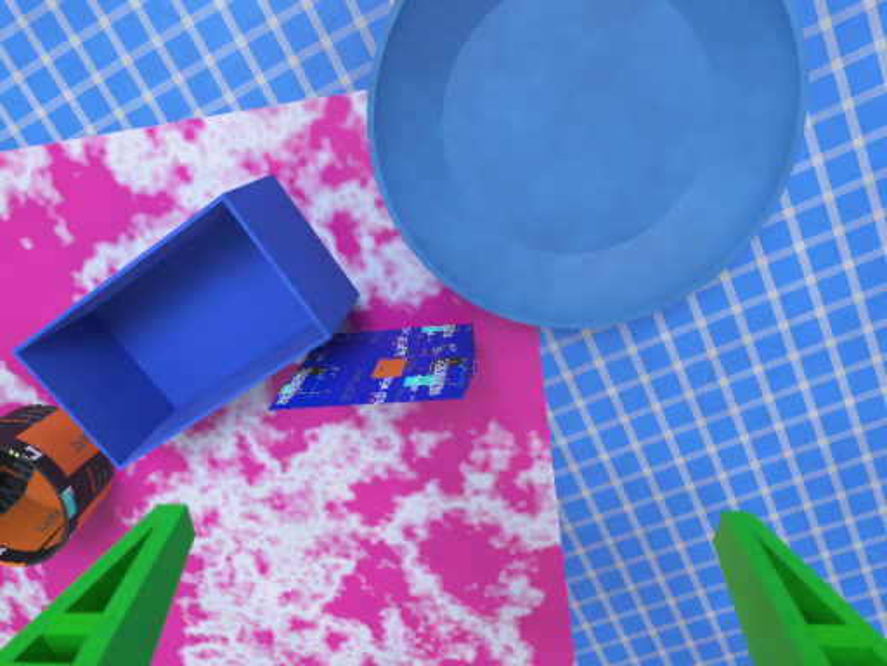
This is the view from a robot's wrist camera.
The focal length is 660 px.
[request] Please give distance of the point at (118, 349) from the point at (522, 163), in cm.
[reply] 26.1
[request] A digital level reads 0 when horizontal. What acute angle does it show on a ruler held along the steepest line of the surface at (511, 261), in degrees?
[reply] 30
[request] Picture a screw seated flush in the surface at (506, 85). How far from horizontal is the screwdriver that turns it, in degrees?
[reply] 90
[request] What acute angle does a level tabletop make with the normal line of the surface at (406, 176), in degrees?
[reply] 53
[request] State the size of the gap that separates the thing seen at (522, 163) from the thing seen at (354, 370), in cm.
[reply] 1.9
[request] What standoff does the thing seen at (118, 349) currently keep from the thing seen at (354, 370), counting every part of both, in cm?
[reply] 0.7
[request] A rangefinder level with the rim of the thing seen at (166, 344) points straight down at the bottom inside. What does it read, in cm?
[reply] 6.5
